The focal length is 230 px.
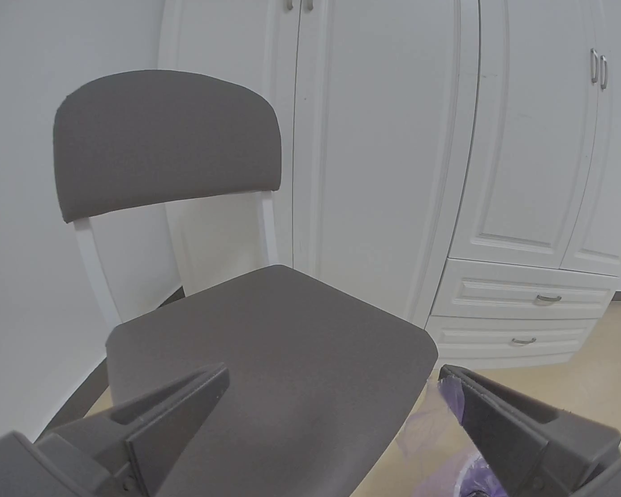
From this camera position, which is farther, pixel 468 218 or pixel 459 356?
pixel 459 356

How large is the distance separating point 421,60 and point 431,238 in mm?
407

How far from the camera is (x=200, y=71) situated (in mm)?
466

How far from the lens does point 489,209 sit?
0.465 meters

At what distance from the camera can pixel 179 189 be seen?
33.2 centimetres

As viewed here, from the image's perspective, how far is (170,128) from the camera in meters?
0.296

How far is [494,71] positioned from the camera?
1.119ft

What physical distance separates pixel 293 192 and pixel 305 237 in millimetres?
117

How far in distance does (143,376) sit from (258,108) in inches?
18.03

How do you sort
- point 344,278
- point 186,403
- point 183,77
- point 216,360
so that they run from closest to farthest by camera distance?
point 186,403, point 216,360, point 183,77, point 344,278

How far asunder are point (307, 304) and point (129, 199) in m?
0.312

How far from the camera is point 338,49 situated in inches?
15.83

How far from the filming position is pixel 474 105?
0.386 meters

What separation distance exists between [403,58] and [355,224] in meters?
0.390

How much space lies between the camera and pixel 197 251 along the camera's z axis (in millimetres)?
665

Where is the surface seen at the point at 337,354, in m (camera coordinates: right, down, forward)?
(0.033, 0.133, 0.274)

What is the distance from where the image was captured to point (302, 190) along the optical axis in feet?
1.777

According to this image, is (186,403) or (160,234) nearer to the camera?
(186,403)

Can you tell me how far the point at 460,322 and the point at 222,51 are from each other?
3.205 feet

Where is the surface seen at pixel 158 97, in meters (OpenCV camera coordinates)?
(-0.226, -0.221, 0.273)

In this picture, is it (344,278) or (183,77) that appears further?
(344,278)

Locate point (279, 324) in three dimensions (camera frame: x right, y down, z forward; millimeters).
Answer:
(-46, 109, 326)

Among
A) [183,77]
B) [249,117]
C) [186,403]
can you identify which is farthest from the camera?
[249,117]
